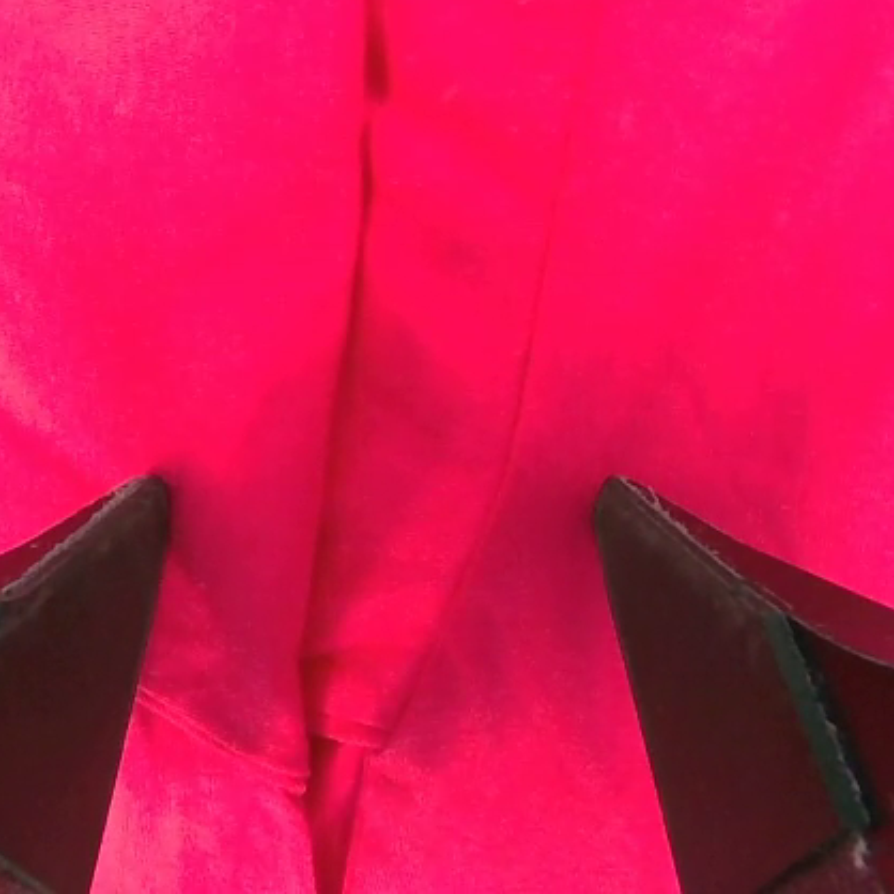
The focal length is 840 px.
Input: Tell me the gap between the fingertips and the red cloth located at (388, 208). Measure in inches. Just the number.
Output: 2.0
